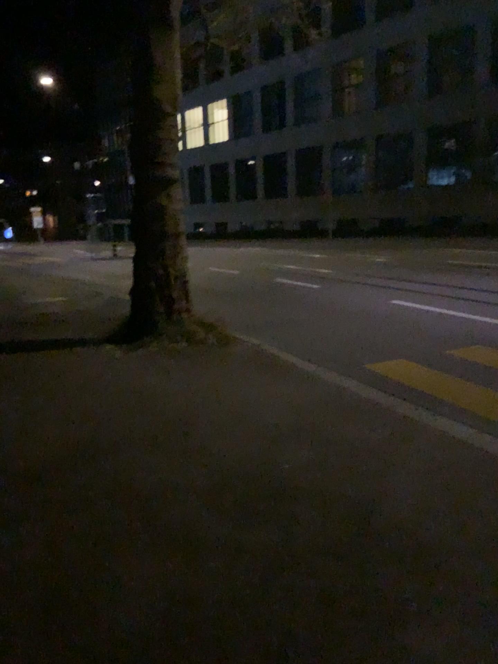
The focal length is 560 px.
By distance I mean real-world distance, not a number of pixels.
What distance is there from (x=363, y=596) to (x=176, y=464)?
159 cm

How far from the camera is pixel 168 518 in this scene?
289 centimetres

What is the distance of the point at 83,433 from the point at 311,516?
1945mm

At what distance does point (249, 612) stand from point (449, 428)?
8.31 feet

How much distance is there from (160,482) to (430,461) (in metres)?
1.73

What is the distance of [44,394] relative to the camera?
4.97 metres

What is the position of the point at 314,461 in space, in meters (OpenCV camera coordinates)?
(0.43, 0.89, 3.62)

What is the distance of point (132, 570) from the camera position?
246cm

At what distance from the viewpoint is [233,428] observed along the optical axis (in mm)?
4199

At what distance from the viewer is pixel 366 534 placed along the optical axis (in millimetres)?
2754

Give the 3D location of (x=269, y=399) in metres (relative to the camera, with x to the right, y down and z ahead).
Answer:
(0.19, 0.65, 4.84)

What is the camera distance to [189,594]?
231 centimetres

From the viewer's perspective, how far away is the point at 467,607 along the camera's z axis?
87.4 inches

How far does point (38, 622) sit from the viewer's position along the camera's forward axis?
2.14 m

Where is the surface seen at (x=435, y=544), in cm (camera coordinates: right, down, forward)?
(90, 105, 265)

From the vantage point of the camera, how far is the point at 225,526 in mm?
2824

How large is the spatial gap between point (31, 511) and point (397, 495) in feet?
6.63
